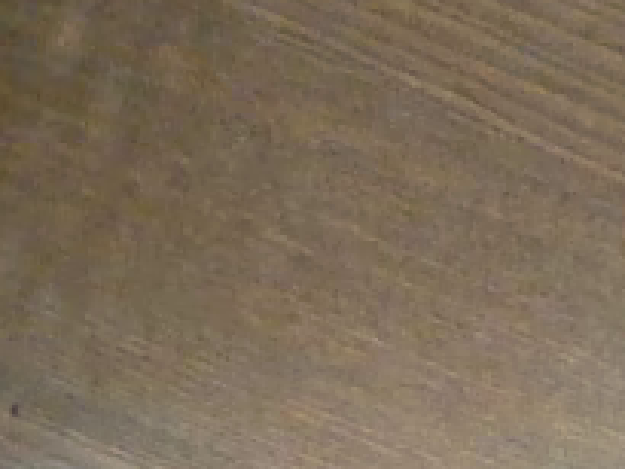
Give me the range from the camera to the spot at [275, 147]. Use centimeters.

about 31.8 centimetres

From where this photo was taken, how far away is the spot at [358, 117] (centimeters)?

about 31.3 centimetres

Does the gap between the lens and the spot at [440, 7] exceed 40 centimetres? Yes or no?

no

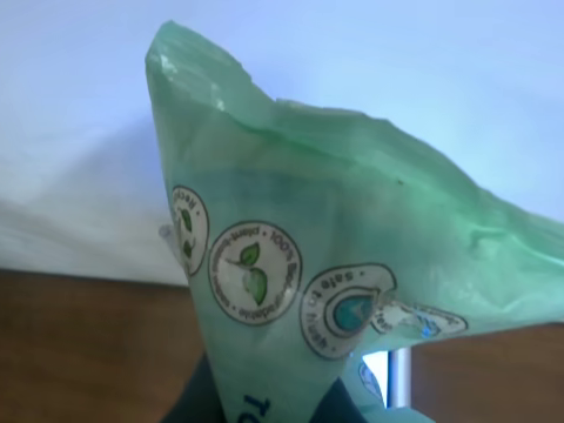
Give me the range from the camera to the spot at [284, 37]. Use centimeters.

about 17.0 centimetres

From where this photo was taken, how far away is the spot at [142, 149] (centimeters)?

about 24.9 centimetres

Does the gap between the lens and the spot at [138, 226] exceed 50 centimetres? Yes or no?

no

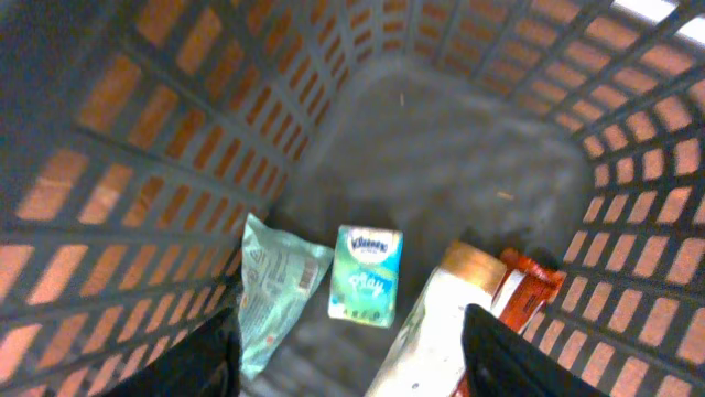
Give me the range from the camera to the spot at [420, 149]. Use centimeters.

about 32.1 centimetres

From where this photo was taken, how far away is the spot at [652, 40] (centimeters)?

about 19.8 centimetres

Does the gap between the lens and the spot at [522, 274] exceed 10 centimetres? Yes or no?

yes

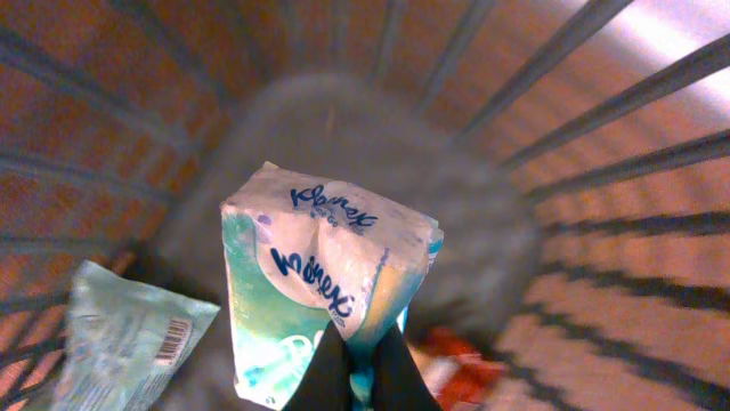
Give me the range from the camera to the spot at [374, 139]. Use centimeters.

about 26.1 centimetres

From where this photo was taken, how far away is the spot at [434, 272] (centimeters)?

about 25.8 centimetres

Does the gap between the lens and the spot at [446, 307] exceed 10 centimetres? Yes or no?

yes

